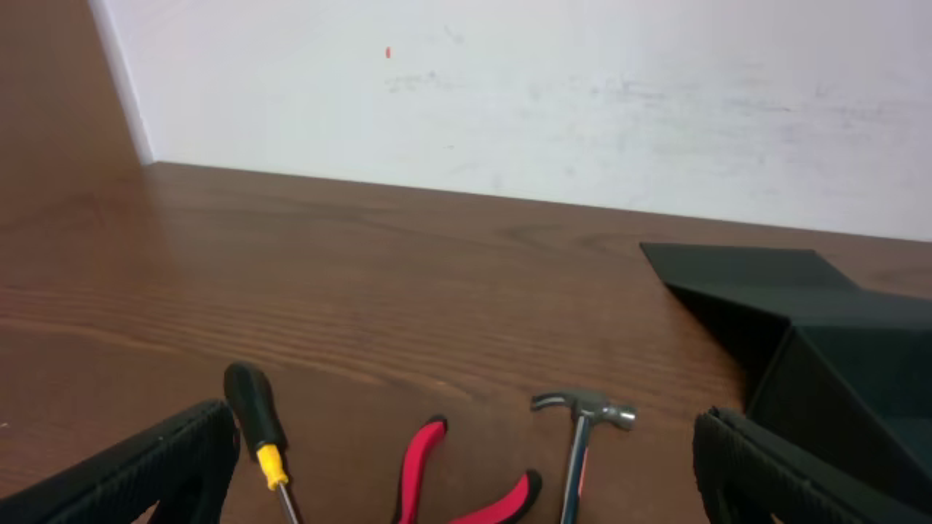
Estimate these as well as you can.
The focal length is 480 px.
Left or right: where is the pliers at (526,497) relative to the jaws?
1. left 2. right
2. right
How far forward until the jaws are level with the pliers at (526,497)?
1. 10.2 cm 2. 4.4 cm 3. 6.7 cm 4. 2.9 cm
1. 10.2 cm
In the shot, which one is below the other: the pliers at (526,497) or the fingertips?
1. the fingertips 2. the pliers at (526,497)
2. the pliers at (526,497)
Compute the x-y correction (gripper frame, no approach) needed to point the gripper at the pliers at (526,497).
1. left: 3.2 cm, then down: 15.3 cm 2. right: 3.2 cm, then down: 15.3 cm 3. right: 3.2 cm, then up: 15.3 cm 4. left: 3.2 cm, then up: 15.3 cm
2. right: 3.2 cm, then down: 15.3 cm
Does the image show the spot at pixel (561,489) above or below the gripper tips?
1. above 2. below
2. below
